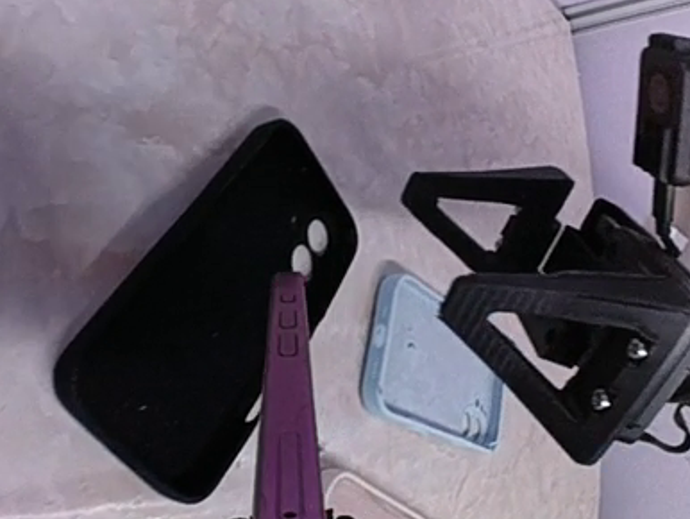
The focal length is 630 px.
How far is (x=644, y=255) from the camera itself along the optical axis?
0.226m

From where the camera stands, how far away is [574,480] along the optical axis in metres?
0.584

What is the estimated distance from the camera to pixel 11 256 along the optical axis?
17.5cm

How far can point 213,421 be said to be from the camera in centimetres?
23.0

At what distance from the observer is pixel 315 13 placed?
30.6 centimetres

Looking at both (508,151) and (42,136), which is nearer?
(42,136)

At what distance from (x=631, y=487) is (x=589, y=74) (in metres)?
0.517

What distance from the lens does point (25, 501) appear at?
0.170 meters

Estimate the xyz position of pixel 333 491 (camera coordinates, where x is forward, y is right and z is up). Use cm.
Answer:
(28.5, -0.4, -10.9)

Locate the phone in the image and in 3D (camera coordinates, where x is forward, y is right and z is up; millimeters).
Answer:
(288, 408), at (88, -8, -21)

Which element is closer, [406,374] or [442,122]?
[406,374]

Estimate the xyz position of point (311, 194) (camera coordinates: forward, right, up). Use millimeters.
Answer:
(286, -15, 30)

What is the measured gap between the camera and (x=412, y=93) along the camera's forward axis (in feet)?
1.233

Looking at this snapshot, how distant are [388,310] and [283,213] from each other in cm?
8.4

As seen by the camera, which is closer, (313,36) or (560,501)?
(313,36)

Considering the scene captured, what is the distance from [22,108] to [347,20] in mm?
199

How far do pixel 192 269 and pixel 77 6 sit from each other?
0.345 feet

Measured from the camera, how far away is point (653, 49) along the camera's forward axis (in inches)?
8.30
